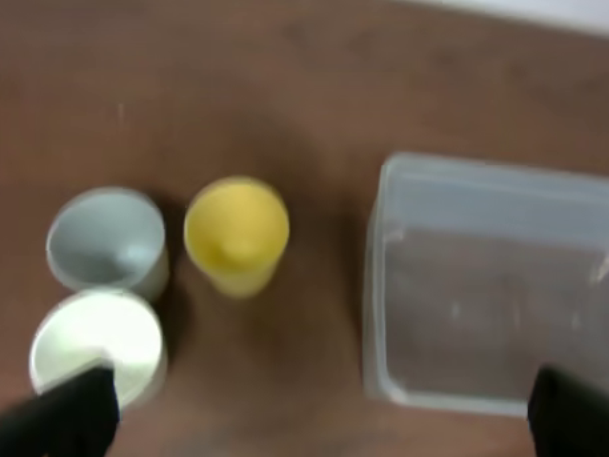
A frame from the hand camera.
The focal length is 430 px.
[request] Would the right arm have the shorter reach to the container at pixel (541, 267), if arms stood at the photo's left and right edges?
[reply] yes
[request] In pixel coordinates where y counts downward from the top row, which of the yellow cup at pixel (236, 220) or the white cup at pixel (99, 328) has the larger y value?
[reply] the white cup
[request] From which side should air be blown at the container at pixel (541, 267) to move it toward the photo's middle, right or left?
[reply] right
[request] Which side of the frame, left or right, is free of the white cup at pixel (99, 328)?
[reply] right
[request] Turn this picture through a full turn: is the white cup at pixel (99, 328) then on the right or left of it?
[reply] left
